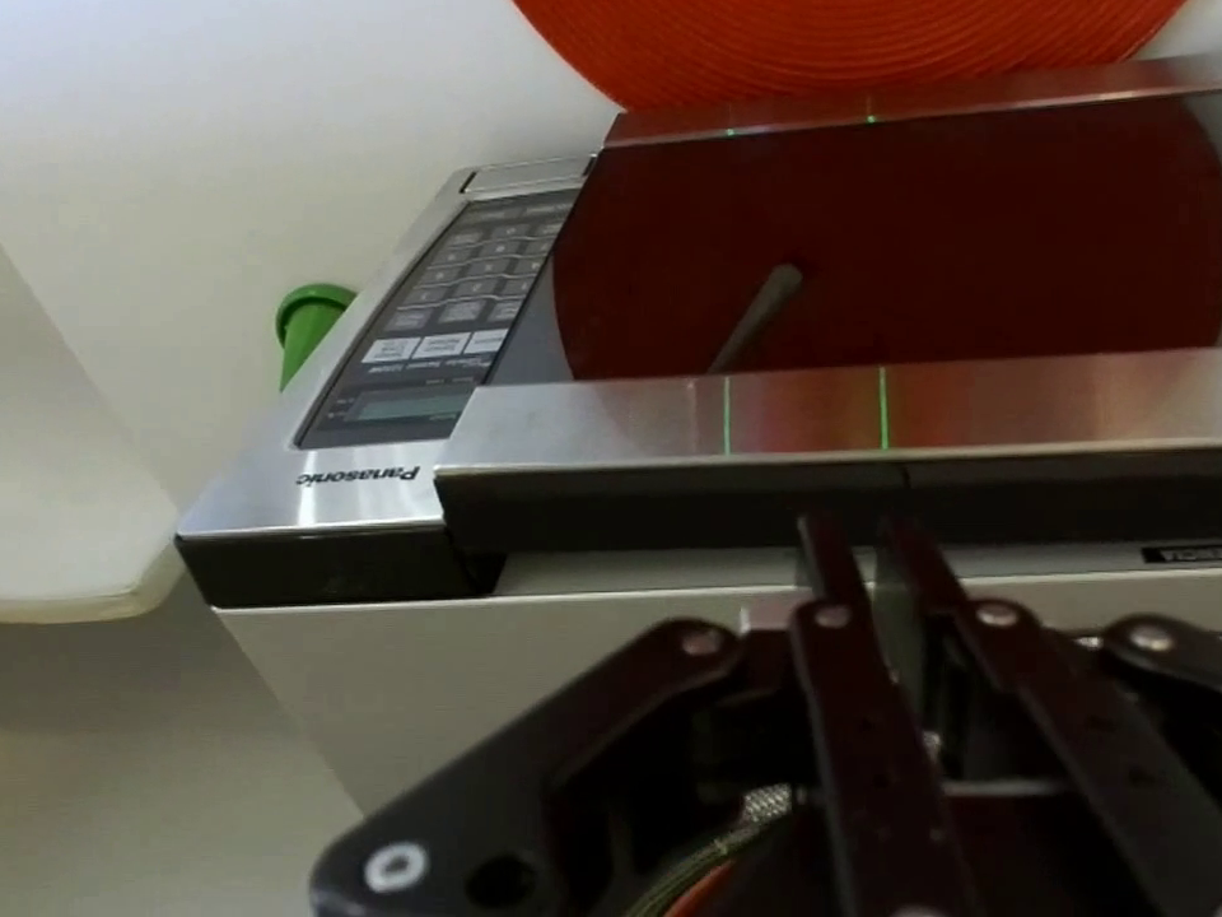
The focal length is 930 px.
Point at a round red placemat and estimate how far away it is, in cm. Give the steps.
Location: (670, 52)
Endpoints: (560, 54), (1130, 54)
Size in pixels = 1130 − 560 = 570 px
Actual size ≈ 27.3 cm
Distance from the camera = focal length × actual size ÷ size in pixels = 930 × 27.3 ÷ 570 = 44.5 cm
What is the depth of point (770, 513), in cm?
24.4
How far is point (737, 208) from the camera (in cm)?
36.3
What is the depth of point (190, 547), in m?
0.275
